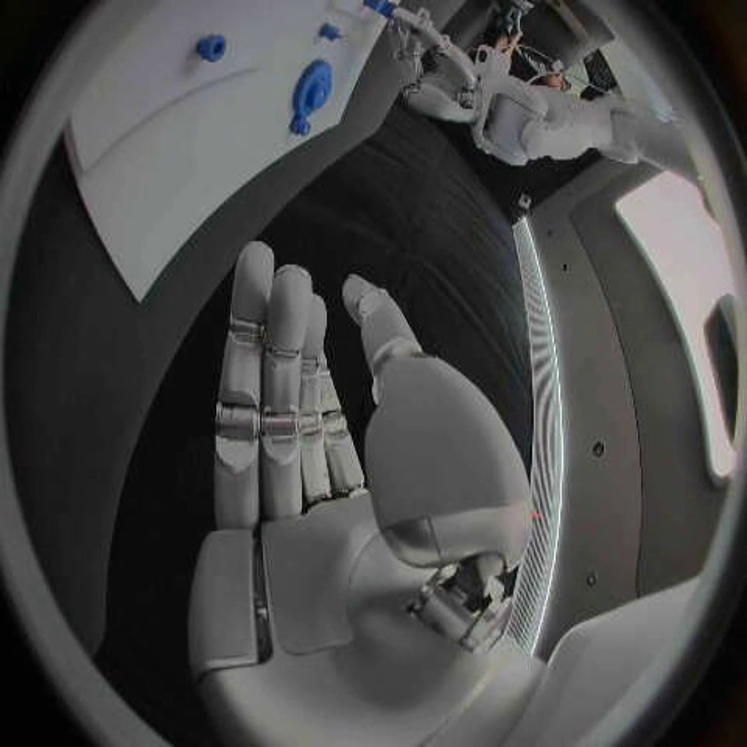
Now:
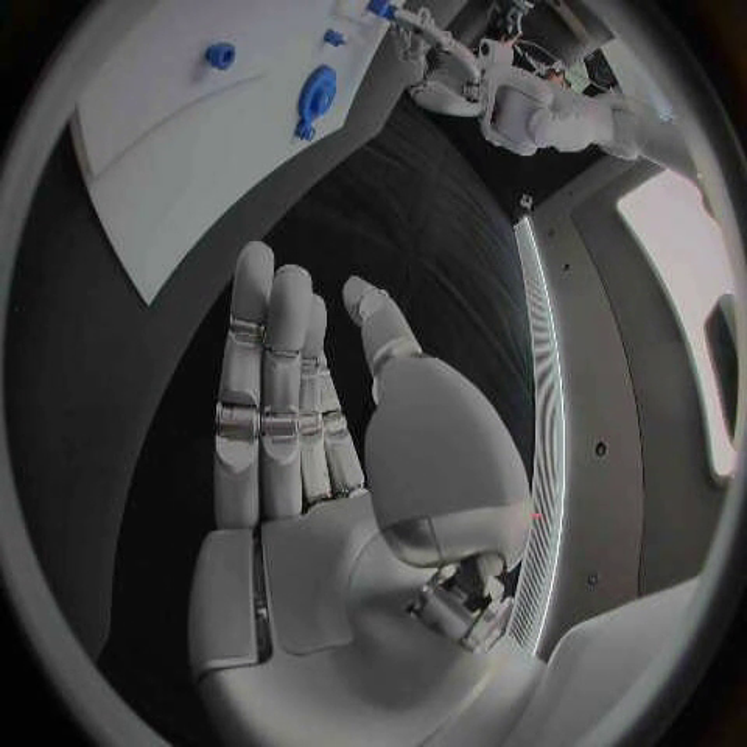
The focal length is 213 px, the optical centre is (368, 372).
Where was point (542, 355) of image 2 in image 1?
[541, 360]
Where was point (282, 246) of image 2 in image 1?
[280, 244]
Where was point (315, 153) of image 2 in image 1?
[311, 149]
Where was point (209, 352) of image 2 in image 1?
[205, 351]
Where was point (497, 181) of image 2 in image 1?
[496, 181]
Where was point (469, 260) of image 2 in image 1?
[468, 260]
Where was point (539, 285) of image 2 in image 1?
[537, 287]
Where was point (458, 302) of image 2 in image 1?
[457, 302]
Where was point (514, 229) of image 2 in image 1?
[512, 229]
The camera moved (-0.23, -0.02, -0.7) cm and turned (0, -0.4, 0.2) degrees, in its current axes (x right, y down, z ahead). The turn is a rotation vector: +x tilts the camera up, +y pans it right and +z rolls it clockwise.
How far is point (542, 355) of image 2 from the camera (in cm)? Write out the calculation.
In image 1: (541, 360)
Lens distortion: too large to triangulate
Depth by eye ~ 142.1 cm
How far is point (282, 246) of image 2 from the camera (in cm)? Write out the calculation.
In image 1: (280, 244)
Lens distortion: too large to triangulate
Depth by eye ~ 65.2 cm
